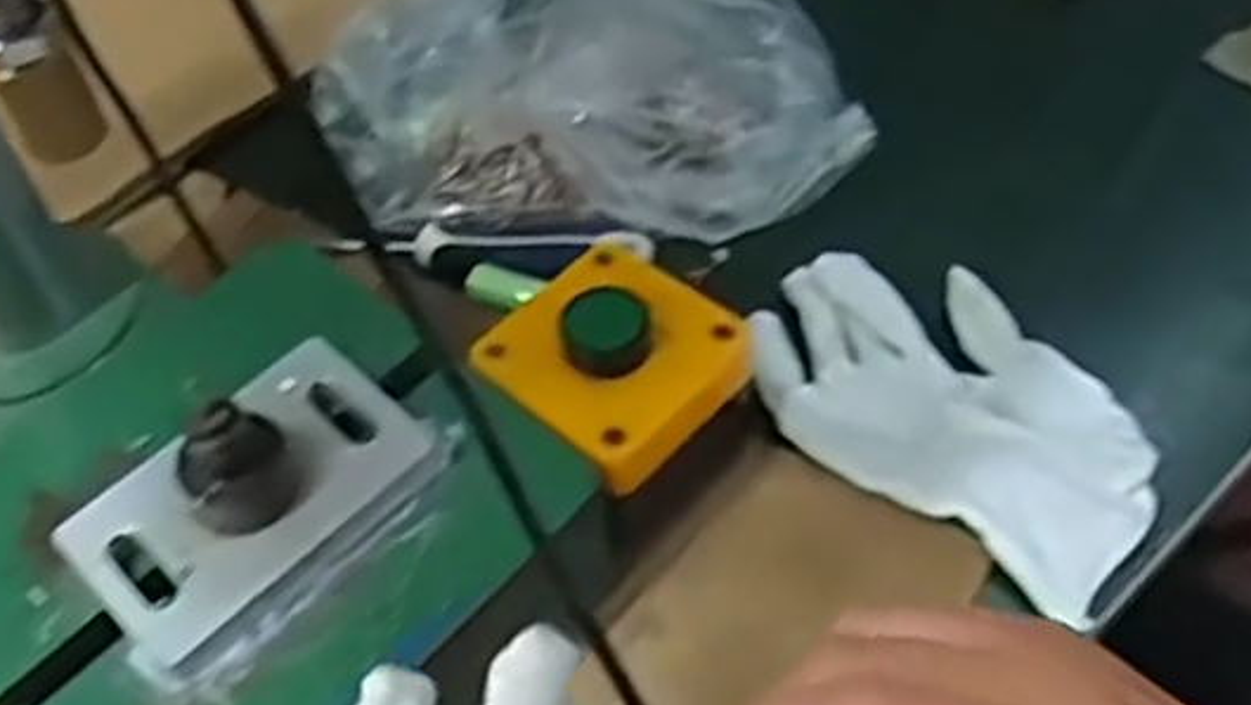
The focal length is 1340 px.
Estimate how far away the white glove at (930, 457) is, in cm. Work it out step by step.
Opposite edges: (782, 281), (1150, 530)
Actual size ≈ 14.9 cm
Size in the image = √((1150 − 782)² + (530 − 281)²) = 444 px
Depth = focal length × actual size / size in the image = 1340 × 14.9 / 444 = 45.0 cm
